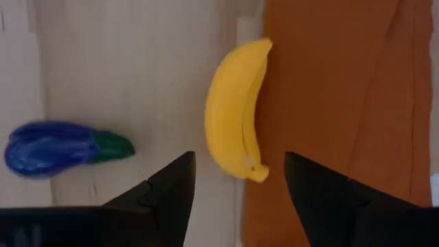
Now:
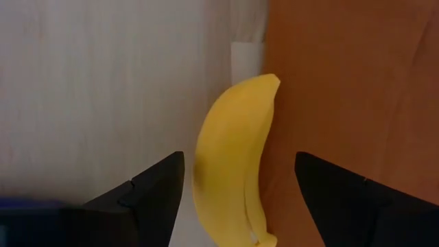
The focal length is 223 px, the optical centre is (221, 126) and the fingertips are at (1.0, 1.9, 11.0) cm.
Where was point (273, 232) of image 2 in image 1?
[266, 163]
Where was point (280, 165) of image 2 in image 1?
[272, 117]
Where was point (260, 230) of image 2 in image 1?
[255, 159]
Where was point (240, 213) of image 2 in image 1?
[240, 143]
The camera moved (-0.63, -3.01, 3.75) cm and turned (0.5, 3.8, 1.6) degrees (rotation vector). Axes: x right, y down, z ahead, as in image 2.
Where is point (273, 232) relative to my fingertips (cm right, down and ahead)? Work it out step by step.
In image 1: (266, 163)
Lens distortion: small
With the camera's turn undone = (266, 163) rotated by (-0.5, -3.8, -1.6) degrees = (252, 164)
Shift in y = 164 - 232 = -68 px
Pixels from centre = 164 - 126 = 38 px
Depth = (focal length × move down - pixels from centre × move ahead) / shift = (223 × (-3.01) - 38 × 3.75) / (-68) = (-671.23 - 142.5) / (-68) = -813.73 / (-68) = 12.0 cm
Right of the camera = (x - centre x) × depth / focal length = (273 - 221) × 12.0 / 223 = 2.8 cm
Down from the camera = (y - centre y) × depth / focal length = (232 - 126) × 12.0 / 223 = 5.7 cm
Offset = (right, down, depth) - fingertips = (2.8, 5.7, 12.0) - (1.0, 1.9, 11.0) = (1.8, 3.8, 1.0) cm
Would the fingertips close on that exact spot? no
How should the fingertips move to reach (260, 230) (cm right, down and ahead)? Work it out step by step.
In image 1: (255, 159)
Lens distortion: small
With the camera's turn undone = (255, 159) rotated by (-0.5, -3.8, -1.6) degrees = (241, 160)
Shift in y = 160 - 230 = -70 px
Pixels from centre = 160 - 126 = 34 px
Depth = (focal length × move down - pixels from centre × move ahead) / shift = (223 × (-3.01) - 34 × 3.75) / (-70) = (-671.23 - 127.5) / (-70) = -798.73 / (-70) = 11.4 cm
Right of the camera = (x - centre x) × depth / focal length = (260 - 221) × 11.4 / 223 = 2.0 cm
Down from the camera = (y - centre y) × depth / focal length = (230 - 126) × 11.4 / 223 = 5.3 cm
Offset = (right, down, depth) - fingertips = (2.0, 5.3, 11.4) - (1.0, 1.9, 11.0) = (1.0, 3.4, 0.4) cm
Would the fingertips close on that exact spot? no
